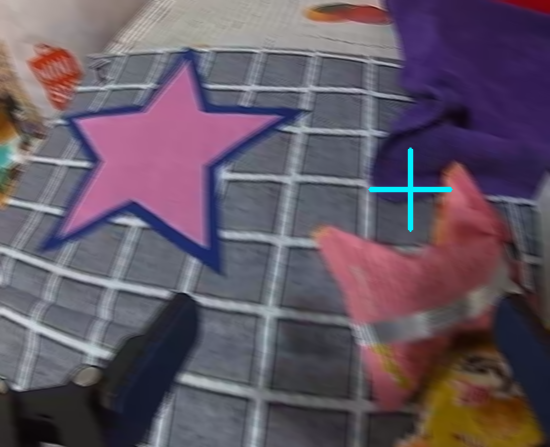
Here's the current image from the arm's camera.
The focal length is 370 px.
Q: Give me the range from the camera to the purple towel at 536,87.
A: 22.6 cm
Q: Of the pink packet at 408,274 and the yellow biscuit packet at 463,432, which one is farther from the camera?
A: The pink packet
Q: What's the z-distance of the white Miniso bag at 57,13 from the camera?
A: 32.4 cm
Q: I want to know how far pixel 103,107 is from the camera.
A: 26.5 cm
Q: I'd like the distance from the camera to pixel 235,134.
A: 23.4 cm
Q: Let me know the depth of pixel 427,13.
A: 24.4 cm
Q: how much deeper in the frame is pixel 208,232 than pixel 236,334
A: 3.1 cm
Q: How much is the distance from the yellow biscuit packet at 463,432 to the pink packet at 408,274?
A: 5.8 cm
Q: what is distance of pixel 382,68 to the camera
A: 25.3 cm
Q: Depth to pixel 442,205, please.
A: 14.4 cm
